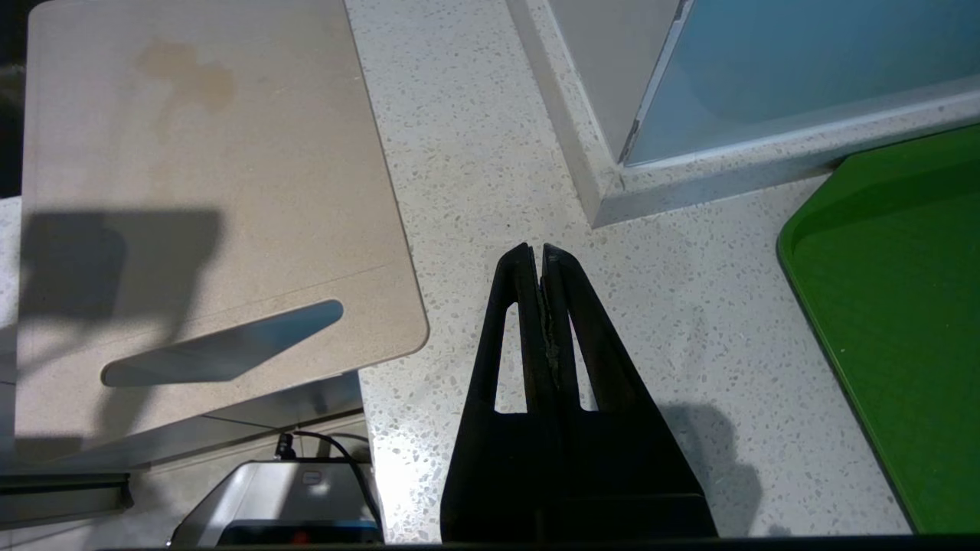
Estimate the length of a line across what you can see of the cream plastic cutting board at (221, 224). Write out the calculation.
Physical size: about 26.8 cm
Opposite edges: (24, 224), (400, 224)
Size in pixels = 400 - 24 = 376 px
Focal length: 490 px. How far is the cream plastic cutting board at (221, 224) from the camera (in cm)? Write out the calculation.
Distance = focal length * physical size / size in pixels = 490 * 26.8 / 376 = 34.9 cm
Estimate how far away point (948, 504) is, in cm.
27.0
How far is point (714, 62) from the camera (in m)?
0.233
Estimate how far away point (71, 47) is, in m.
0.395
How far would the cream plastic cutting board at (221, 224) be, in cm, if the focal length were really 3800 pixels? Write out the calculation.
Distance = focal length * physical size / size in pixels = 3800 * 26.8 / 376 = 270.9 cm
